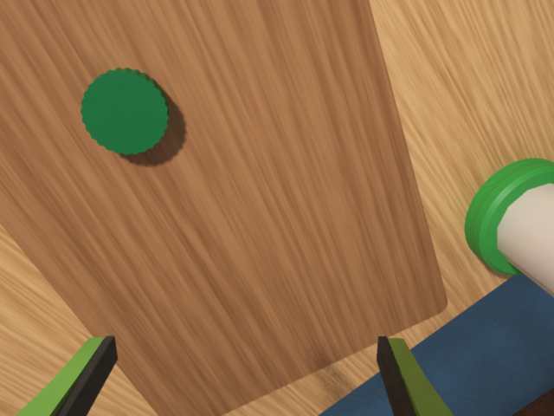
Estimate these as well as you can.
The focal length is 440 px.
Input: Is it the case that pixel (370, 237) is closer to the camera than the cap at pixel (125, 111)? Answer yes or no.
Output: No.
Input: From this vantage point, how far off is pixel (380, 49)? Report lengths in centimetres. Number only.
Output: 26.6
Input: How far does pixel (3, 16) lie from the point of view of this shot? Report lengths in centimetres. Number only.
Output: 22.0
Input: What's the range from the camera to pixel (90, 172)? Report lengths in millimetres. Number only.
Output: 261
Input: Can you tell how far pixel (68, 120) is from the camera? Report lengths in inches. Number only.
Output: 9.7
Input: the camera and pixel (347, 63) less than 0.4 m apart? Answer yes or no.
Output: Yes.
